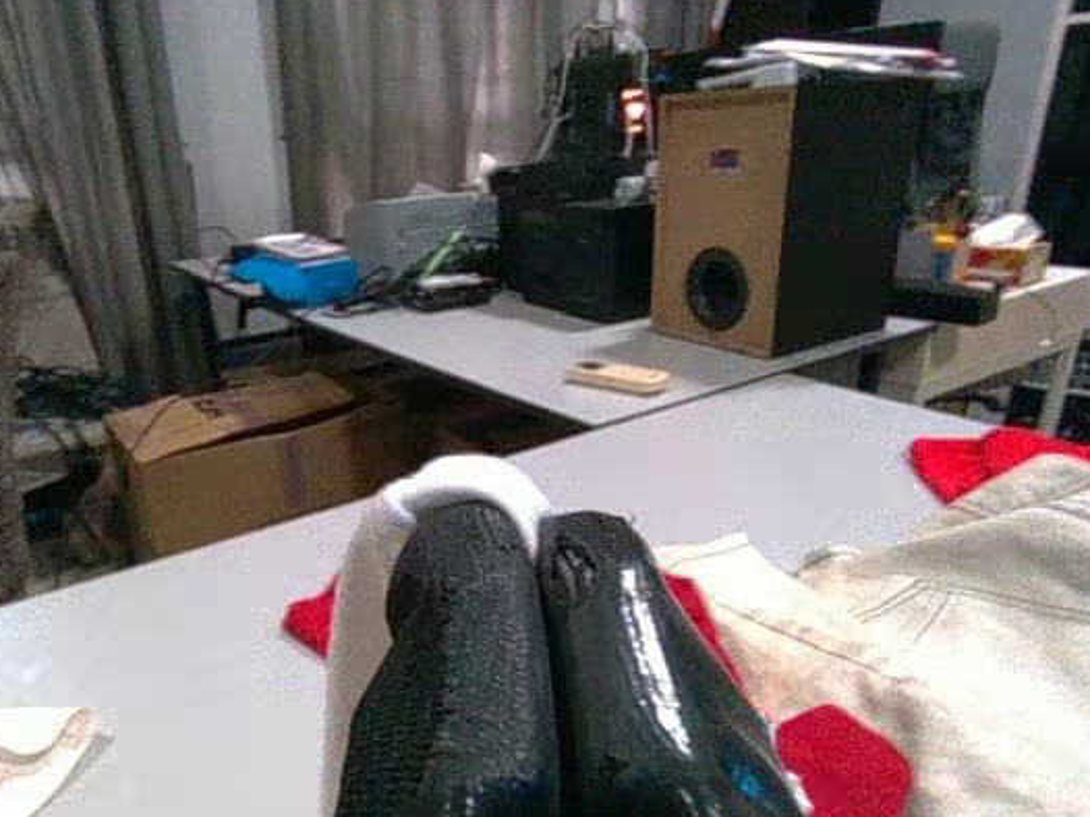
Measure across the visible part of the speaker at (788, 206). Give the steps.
Real span: about 31.2 cm
Edges: (782, 352), (793, 87)
Span in the image = sqrt((793 - 782)^2 + (352 - 87)^2) = 265 px
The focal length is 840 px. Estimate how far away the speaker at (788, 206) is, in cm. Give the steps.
Depth = focal length * real span / span in the image = 840 * 31.2 / 265 = 98.9 cm
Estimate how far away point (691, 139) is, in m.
1.098
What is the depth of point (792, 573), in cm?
59.4
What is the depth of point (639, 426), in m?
0.893
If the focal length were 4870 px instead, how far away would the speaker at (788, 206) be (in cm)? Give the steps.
Depth = focal length * real span / span in the image = 4870 * 31.2 / 265 = 573.4 cm
